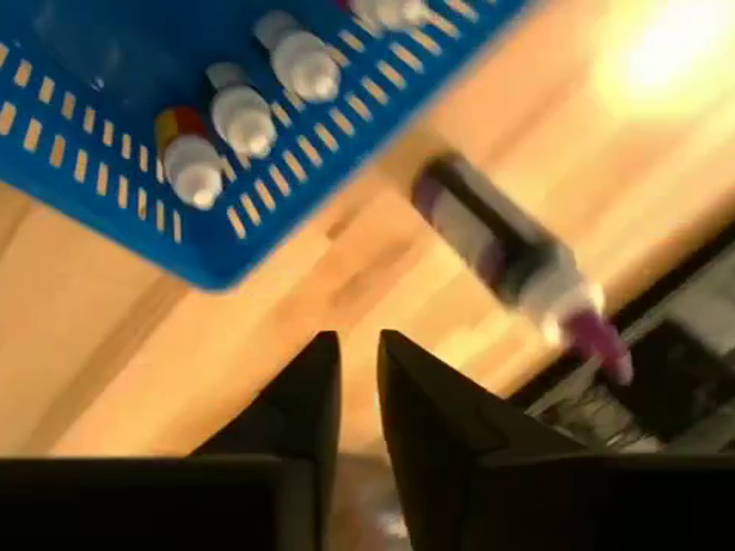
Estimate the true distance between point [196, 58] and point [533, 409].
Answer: Around 39.5 centimeters, point to point.
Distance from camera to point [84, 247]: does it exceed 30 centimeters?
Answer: nope
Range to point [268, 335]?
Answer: Roughly 27.1 centimeters from the viewpoint.
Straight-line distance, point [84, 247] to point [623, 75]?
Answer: Just about 26.9 centimeters.
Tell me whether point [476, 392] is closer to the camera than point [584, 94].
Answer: yep
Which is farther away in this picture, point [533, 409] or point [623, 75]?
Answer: That's point [533, 409].
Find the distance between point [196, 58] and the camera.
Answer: Estimated at 16.6 centimeters.
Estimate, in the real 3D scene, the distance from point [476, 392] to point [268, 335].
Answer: Looks like 20.7 centimeters.
